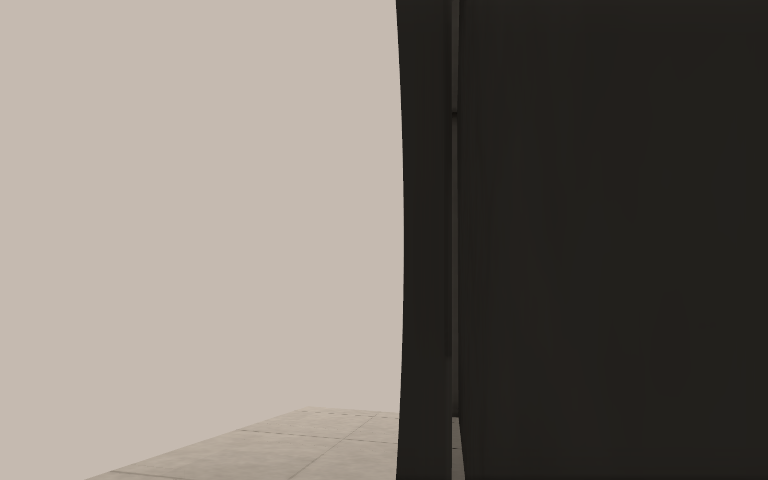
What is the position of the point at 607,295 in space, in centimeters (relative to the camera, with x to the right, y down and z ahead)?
(11.3, 2.8, 20.3)

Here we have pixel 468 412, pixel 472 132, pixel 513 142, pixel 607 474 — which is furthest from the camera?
pixel 468 412

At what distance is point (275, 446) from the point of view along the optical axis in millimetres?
3057

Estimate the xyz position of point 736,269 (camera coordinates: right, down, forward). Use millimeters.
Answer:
(98, 8, 111)

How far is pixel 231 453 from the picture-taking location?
109.94 inches

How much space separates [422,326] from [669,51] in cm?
16.8

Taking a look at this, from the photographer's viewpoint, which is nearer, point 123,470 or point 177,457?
point 123,470

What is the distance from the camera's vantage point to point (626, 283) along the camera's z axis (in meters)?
0.181

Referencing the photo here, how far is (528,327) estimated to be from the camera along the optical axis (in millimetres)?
413

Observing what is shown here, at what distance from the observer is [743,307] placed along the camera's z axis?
4.26 inches

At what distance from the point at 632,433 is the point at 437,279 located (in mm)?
167

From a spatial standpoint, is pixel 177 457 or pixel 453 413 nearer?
pixel 177 457

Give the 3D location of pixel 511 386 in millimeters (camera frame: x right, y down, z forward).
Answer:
(169, 195, 532)

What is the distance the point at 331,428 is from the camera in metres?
3.895

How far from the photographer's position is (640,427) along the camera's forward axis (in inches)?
6.59

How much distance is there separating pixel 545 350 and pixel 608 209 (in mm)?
176

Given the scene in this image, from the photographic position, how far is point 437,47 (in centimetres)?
6.6

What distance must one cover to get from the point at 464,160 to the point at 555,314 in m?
2.344

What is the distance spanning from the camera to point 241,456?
8.949 ft

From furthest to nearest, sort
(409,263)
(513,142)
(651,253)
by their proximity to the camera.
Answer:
(513,142), (651,253), (409,263)

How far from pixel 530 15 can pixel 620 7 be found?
247 mm

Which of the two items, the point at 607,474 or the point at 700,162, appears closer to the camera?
the point at 700,162

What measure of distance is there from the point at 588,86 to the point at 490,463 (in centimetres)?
81.4
